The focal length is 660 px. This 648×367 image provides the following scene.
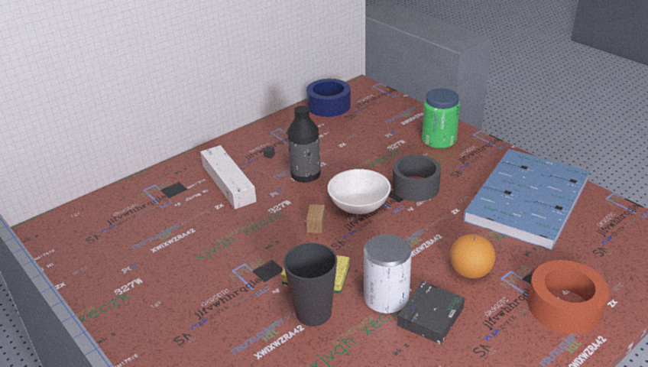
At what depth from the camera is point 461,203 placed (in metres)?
1.282

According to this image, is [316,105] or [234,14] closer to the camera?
[234,14]

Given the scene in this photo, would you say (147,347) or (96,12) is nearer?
(147,347)

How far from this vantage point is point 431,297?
1.047 meters

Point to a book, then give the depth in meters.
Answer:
(527, 198), 1.250 meters

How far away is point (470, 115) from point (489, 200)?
1432mm

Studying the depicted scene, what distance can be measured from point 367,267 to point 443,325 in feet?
0.471

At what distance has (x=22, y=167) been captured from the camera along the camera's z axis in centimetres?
123.9

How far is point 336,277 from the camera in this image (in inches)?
43.04

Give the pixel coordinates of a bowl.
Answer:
(358, 190)

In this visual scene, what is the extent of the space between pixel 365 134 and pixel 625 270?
0.624m

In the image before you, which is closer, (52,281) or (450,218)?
(52,281)

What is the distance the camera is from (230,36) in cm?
142.0

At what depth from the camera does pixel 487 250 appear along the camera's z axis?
1079mm

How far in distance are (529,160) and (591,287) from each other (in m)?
0.377

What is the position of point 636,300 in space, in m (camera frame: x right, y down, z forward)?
(0.504, 0.188, 1.062)

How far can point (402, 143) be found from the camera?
4.810ft

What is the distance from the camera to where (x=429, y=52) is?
98.84 inches

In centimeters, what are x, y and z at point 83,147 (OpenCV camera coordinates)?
(-47.6, -7.2, 130.4)
